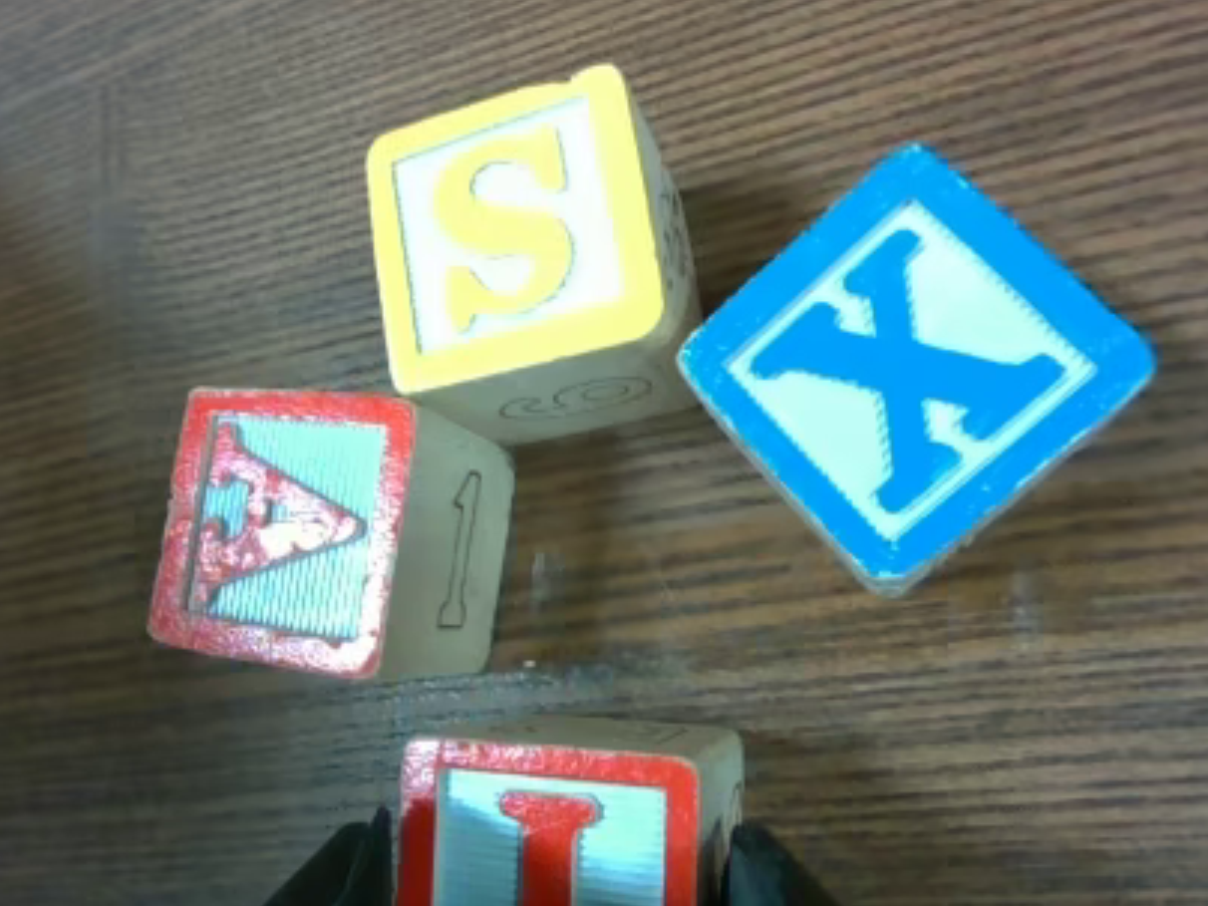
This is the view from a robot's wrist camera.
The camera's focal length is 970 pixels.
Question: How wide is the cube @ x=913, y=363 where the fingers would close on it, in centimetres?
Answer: about 3.0 cm

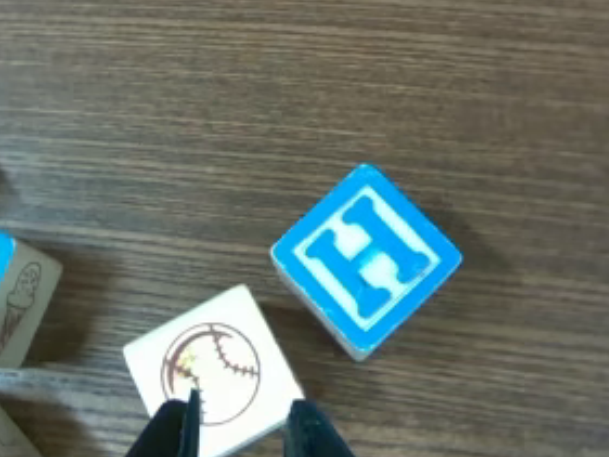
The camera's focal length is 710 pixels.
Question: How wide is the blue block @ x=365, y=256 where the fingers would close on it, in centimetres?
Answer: about 3.0 cm

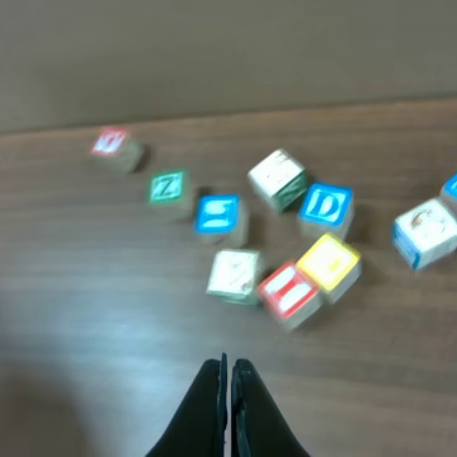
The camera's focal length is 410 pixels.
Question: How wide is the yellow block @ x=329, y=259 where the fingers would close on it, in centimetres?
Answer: about 2.8 cm

